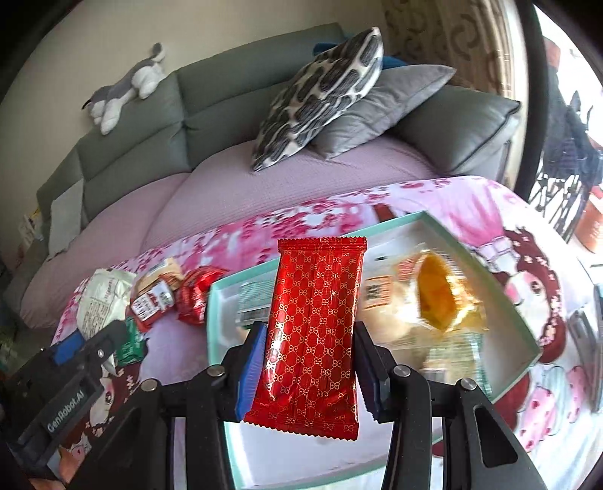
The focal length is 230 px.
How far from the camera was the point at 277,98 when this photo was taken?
47.7cm

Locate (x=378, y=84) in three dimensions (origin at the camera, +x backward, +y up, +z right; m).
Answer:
(-0.396, 0.422, 0.170)

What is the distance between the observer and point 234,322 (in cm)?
25.4

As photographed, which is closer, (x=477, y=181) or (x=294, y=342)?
(x=294, y=342)

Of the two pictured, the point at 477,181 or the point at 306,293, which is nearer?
the point at 306,293

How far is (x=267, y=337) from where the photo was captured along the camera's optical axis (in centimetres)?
11.2

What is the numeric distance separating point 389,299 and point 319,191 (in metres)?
0.285

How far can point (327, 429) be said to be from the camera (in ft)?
0.276

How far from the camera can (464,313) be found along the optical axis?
161mm

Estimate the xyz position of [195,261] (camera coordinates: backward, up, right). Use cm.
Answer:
(-34.2, 0.7, -17.7)

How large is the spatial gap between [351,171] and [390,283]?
317mm

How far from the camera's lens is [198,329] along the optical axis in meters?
0.257

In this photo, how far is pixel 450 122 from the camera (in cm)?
35.7

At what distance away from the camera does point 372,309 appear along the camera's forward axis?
0.583 ft

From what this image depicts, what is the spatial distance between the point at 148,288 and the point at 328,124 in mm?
471

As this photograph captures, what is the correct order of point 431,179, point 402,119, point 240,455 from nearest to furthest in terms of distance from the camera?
point 240,455 < point 431,179 < point 402,119

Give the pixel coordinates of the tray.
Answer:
(528, 339)

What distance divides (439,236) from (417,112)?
14.94 inches
